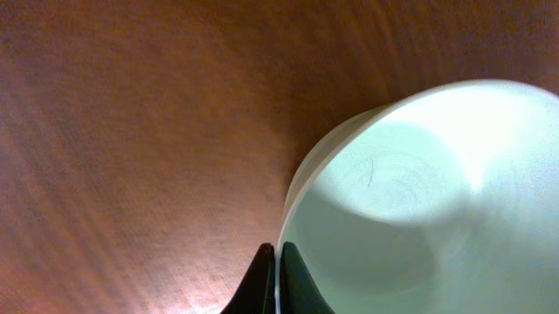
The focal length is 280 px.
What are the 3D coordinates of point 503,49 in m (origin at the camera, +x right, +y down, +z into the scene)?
(0.100, -0.049, 0.126)

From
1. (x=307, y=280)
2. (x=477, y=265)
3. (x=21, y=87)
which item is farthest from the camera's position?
(x=477, y=265)

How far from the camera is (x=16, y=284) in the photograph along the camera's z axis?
0.127 metres

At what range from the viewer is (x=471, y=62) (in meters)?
0.126

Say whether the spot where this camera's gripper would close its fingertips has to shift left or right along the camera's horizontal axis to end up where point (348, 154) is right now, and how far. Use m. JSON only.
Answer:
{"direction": "right", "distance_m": 0.030}

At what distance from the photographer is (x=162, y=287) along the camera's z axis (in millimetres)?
137

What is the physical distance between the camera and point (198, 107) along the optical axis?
0.385ft

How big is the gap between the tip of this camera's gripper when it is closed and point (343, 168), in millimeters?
51

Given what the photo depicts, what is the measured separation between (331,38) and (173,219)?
10.5 cm

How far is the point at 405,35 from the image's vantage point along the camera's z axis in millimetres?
119

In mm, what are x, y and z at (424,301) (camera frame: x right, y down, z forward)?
(69, 69, 135)

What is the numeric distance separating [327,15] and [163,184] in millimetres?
99

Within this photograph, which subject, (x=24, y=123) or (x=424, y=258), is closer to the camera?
(x=24, y=123)

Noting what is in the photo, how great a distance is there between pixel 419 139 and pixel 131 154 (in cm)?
12.5

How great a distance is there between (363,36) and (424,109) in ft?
0.131

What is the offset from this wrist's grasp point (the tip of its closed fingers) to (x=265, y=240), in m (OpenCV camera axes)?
(-0.006, 0.006, 0.042)

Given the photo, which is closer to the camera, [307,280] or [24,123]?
[307,280]

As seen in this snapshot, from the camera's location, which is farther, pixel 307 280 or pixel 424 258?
pixel 424 258

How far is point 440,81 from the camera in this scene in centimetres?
12.6

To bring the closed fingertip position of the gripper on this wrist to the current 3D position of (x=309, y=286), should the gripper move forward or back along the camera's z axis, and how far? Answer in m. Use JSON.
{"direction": "back", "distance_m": 0.030}

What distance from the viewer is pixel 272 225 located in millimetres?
135

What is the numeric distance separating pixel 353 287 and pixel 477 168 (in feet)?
0.265

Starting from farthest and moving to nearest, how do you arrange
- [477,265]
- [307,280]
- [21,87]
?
[477,265], [21,87], [307,280]

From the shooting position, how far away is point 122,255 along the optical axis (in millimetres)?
130

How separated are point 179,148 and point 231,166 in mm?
23

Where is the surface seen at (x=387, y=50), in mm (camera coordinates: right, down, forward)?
(45, -46, 120)

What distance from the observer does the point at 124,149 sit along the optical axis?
118 millimetres
